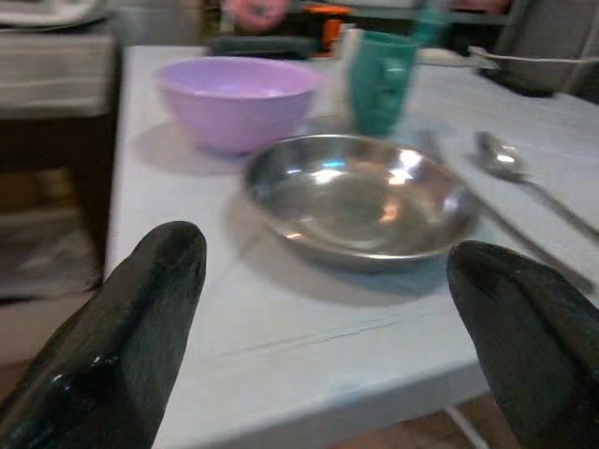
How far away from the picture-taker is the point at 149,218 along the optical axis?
25.9 centimetres

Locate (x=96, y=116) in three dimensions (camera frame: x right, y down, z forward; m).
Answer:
(-0.242, -0.127, 0.447)

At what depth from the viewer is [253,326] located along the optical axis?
0.192 m

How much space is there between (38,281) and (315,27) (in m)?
0.784

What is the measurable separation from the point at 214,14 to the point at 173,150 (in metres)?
0.537

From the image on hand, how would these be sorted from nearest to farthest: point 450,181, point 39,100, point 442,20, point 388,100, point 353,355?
point 353,355 → point 450,181 → point 388,100 → point 39,100 → point 442,20

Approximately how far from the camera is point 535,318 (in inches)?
2.62

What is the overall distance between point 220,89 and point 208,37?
313mm

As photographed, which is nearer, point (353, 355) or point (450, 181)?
point (353, 355)

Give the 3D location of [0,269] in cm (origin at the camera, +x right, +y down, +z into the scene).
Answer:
(-65.6, 10.0, 82.4)

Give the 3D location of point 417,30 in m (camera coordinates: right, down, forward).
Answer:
(0.253, -0.425, 0.831)

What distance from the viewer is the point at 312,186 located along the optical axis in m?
0.298

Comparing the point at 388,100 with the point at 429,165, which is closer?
the point at 429,165

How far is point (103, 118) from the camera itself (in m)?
0.451

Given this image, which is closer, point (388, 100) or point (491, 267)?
point (491, 267)

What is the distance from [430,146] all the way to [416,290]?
23.2 centimetres

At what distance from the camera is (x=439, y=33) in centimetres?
82.9

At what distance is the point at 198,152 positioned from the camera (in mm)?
345

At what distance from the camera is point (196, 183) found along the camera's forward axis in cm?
30.0

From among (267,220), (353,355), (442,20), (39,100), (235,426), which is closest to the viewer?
(235,426)

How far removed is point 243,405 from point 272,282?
0.246ft

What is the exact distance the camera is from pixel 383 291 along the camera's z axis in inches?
8.69

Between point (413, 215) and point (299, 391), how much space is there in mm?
160
